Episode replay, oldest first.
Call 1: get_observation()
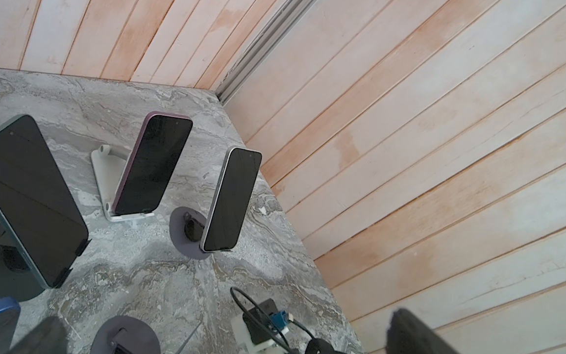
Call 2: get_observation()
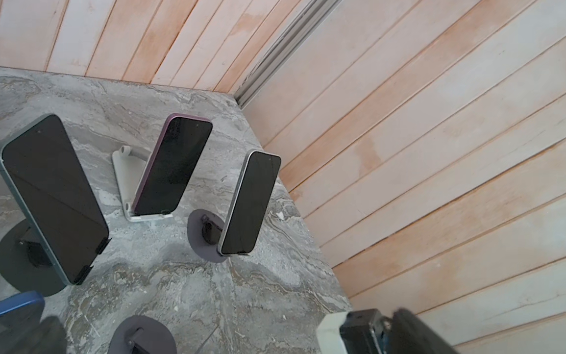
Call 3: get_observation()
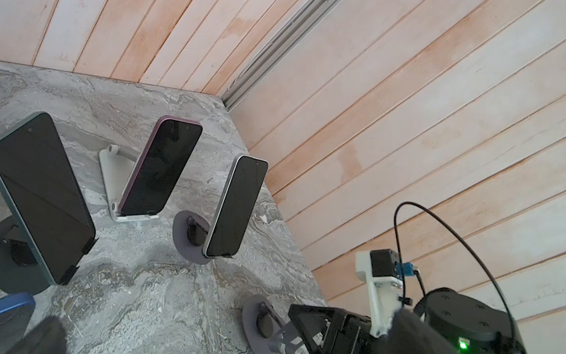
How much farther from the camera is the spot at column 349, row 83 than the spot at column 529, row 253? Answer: 97 millimetres
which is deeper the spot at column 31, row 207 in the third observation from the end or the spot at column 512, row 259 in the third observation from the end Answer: the spot at column 512, row 259 in the third observation from the end
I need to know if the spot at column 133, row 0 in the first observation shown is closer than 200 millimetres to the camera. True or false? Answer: false
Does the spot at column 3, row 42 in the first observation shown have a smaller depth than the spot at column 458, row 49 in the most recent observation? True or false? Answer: true
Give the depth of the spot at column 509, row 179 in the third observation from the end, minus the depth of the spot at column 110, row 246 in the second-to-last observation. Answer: 238 millimetres
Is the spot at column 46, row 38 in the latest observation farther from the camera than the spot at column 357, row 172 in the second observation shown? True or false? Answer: false
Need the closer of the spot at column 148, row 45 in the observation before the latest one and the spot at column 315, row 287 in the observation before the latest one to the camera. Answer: the spot at column 148, row 45 in the observation before the latest one
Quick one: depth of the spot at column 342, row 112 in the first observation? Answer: 740 millimetres
